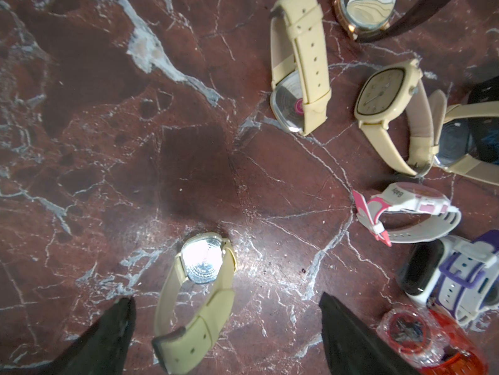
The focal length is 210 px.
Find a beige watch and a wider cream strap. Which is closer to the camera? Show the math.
Beige watch: pixel (392, 91), depth: about 12.8 cm
Wider cream strap: pixel (201, 337), depth: about 8.7 cm
Depths: 8.7 < 12.8
Closer: wider cream strap
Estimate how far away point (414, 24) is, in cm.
11.2
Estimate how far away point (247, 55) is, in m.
0.14
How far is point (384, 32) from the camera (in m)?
0.12
